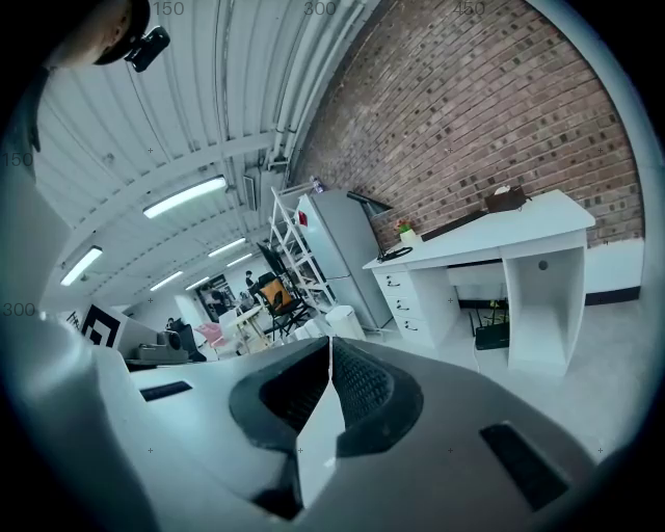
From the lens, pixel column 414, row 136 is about 0.9 m away.
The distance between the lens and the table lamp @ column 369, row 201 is 0.9 m.
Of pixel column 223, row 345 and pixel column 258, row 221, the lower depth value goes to pixel column 223, row 345.
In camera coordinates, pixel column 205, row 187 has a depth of 1.6 m.
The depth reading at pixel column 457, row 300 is 1.1 m.
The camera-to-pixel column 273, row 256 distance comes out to 3.0 m.
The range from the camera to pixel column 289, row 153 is 1.8 m.
